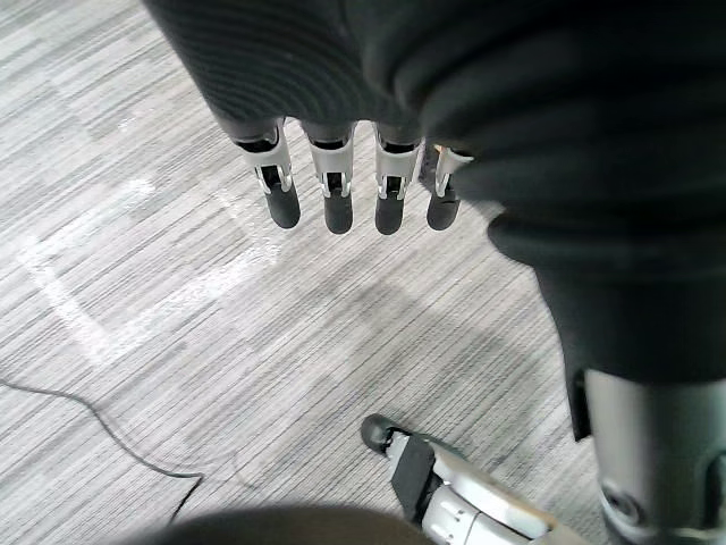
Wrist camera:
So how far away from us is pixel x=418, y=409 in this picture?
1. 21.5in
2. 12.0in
1. 21.5in
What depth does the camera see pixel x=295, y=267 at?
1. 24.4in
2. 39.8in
1. 24.4in
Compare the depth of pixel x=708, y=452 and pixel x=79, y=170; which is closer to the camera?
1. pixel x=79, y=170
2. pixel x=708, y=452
2. pixel x=708, y=452
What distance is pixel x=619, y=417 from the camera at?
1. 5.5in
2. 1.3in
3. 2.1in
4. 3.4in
4. 3.4in
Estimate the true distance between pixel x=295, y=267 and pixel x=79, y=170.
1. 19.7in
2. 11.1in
1. 19.7in
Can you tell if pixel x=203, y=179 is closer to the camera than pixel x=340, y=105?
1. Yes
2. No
2. No
